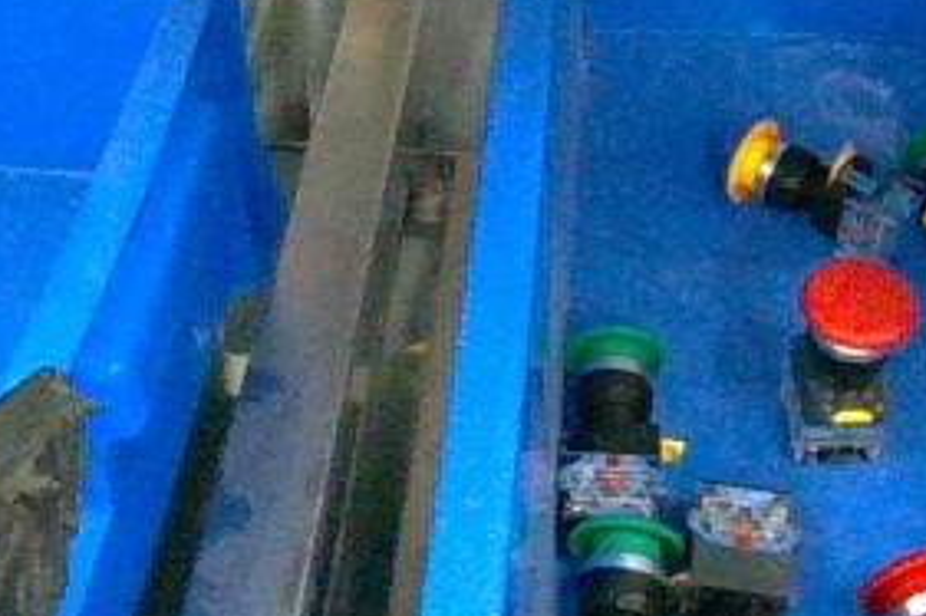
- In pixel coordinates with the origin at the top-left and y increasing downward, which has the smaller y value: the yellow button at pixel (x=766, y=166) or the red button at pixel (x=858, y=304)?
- the yellow button
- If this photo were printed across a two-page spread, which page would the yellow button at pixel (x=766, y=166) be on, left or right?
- right
